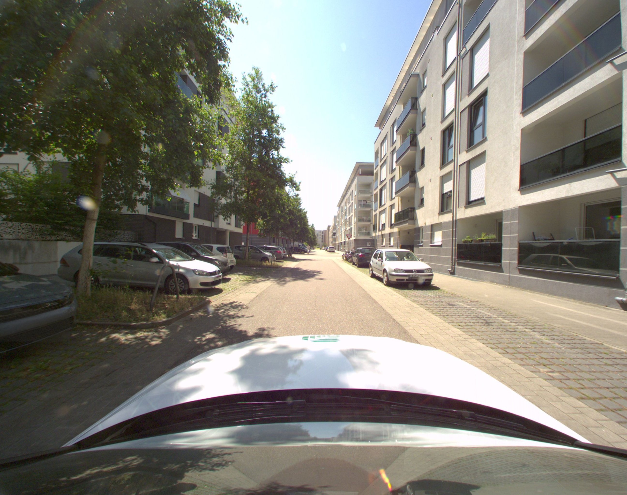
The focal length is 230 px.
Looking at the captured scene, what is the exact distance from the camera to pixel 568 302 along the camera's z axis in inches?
249

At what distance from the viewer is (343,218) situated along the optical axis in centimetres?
7021

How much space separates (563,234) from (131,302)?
44.9 feet

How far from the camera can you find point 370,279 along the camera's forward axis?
10.8 meters

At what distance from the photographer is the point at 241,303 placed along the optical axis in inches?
247

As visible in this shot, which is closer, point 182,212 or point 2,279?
point 2,279

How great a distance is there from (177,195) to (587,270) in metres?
12.5

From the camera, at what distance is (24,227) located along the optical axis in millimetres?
9051

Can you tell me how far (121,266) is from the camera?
673cm

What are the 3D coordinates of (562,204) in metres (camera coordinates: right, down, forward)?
(8.99, -1.51, 8.62)

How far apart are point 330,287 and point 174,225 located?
1434 centimetres

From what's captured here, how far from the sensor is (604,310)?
551 cm

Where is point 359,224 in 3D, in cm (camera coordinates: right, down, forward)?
(886, -447, 5022)

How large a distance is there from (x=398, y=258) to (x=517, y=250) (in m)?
4.31

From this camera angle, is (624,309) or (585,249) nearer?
(624,309)

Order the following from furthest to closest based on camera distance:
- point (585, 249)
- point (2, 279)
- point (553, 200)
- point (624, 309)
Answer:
point (553, 200) > point (585, 249) > point (624, 309) > point (2, 279)

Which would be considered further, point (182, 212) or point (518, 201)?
point (182, 212)

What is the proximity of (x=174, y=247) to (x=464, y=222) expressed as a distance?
13636 mm

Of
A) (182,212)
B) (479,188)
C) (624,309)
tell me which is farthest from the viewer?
(182,212)

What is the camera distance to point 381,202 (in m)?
29.2

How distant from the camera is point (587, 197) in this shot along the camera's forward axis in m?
7.81

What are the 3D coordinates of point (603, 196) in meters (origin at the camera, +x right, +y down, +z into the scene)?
(8.99, -1.55, 7.37)

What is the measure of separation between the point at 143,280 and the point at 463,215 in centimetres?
1385
